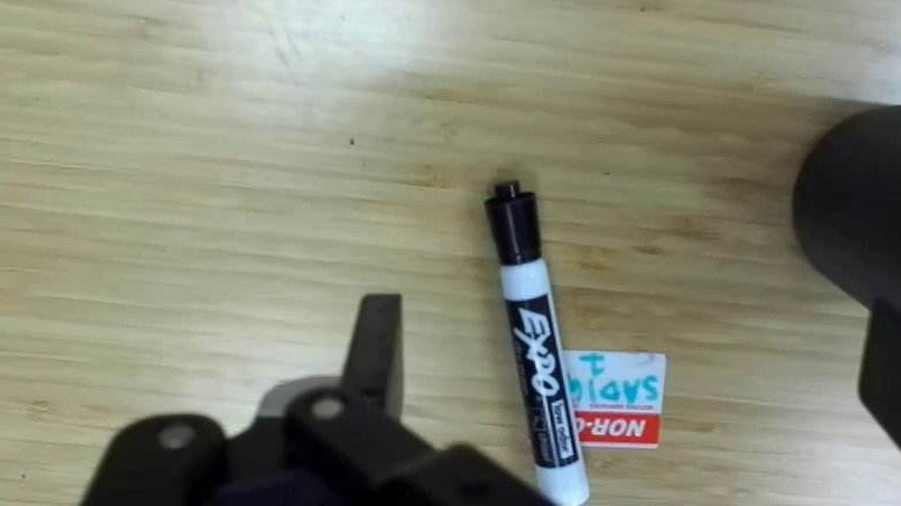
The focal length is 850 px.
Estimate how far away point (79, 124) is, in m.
0.29
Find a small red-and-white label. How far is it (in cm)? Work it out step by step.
Location: (627, 389)
Opposite edges: (612, 447), (614, 351)
Apparent size = sqrt((614 - 612)**2 + (447 - 351)**2) = 96 px
Physical size ~ 3.8 cm
Depth = focal length * physical size / apparent size = 850 * 3.8 / 96 = 33.6 cm
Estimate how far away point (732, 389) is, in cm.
32.4
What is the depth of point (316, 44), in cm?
29.1
